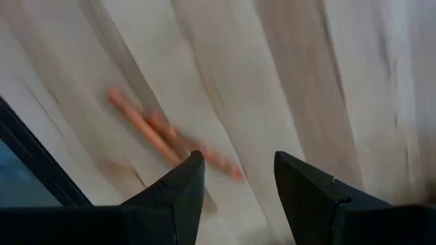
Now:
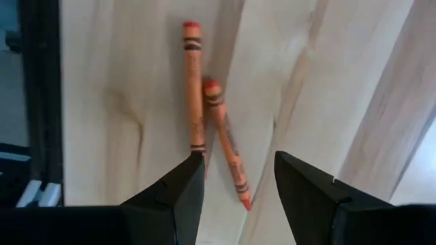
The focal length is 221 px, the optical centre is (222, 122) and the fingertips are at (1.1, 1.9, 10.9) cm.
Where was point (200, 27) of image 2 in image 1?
[121, 91]
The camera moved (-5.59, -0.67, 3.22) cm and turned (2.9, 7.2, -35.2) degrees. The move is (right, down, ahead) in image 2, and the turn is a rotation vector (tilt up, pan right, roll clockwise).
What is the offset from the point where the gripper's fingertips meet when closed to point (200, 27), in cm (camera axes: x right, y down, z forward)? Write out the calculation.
In image 1: (121, 91)
Lens distortion: small
Without the rotation = (121, 91) rotated by (-2.9, -7.2, 35.2) degrees = (124, 37)
Shift in x = 124 - 200 = -76 px
Pixels from centre = 124 - 222 = -98 px
Depth = (focal length * move right - pixels from centre * move ahead) / shift = (221 * (-5.59) - (-98) * 3.22) / (-76) = (-1235.39 - (-315.56)) / (-76) = -919.83 / (-76) = 12.1 cm
Right of the camera = (x - centre x) * depth / focal length = (200 - 222) * 12.1 / 221 = -1.2 cm
Down from the camera = (y - centre y) * depth / focal length = (27 - 122) * 12.1 / 221 = -5.2 cm
Offset = (right, down, depth) - fingertips = (-1.2, -5.2, 12.1) - (1.1, 1.9, 10.9) = (-2.3, -7.1, 1.2) cm
Between the fingers? no
